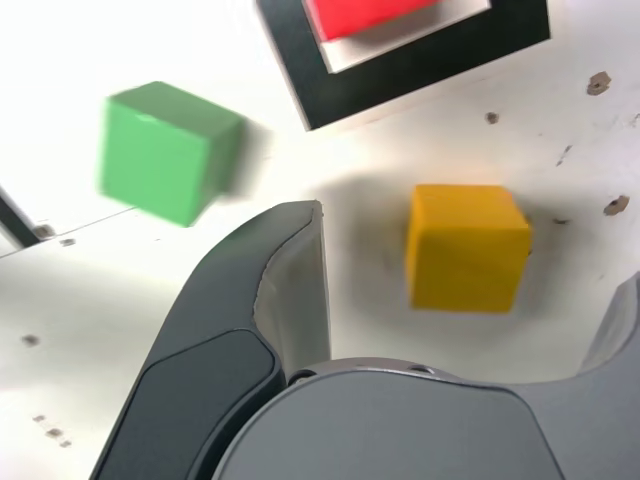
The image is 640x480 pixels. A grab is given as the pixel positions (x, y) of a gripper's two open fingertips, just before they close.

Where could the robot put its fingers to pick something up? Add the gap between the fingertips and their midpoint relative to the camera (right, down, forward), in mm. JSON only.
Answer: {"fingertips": [[370, 262], [552, 194]], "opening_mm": 80, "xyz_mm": [60, -4, 170]}

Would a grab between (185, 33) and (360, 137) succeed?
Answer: No

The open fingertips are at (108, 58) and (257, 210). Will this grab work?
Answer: Yes

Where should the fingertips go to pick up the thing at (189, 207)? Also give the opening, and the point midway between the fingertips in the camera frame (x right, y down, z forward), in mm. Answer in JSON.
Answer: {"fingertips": [[102, 98], [259, 198]], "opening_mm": 78, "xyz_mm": [-59, -40, 172]}

